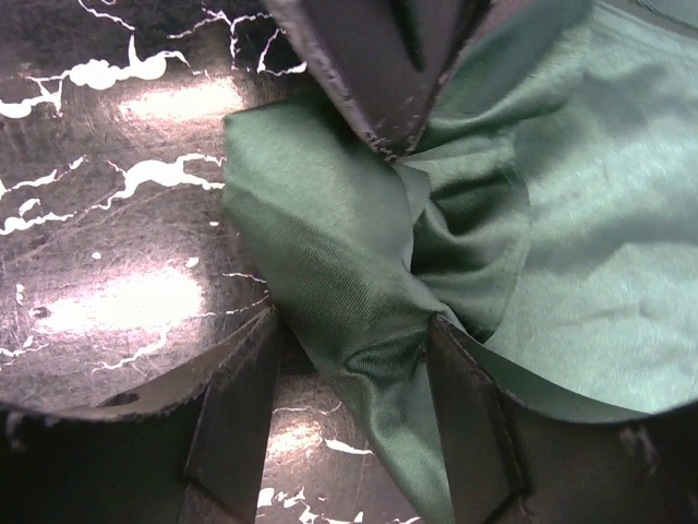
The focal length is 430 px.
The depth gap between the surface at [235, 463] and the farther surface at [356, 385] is 5 cm.
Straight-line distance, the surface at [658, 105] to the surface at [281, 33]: 15 cm.
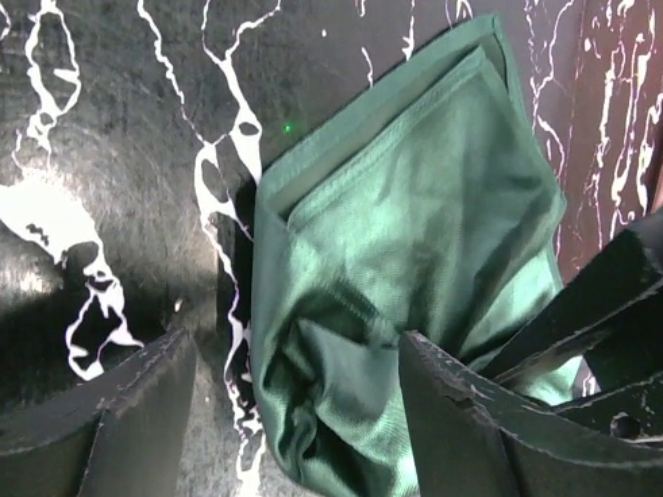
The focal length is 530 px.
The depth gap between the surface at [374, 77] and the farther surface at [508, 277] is 4 cm.
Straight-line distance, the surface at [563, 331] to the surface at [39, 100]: 18 cm.
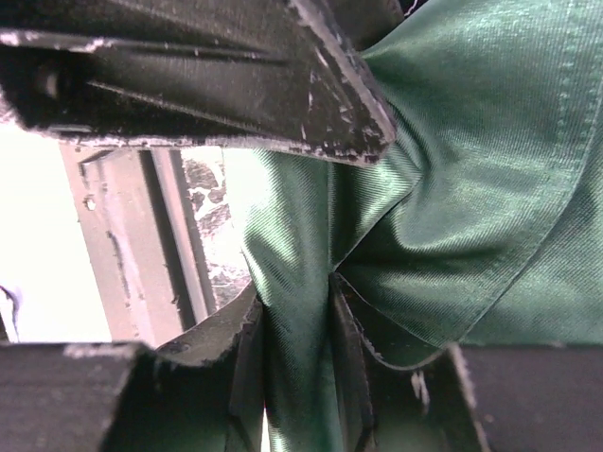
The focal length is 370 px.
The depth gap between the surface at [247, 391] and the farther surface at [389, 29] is 4 cm.
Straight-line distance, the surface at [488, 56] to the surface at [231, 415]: 10 cm.
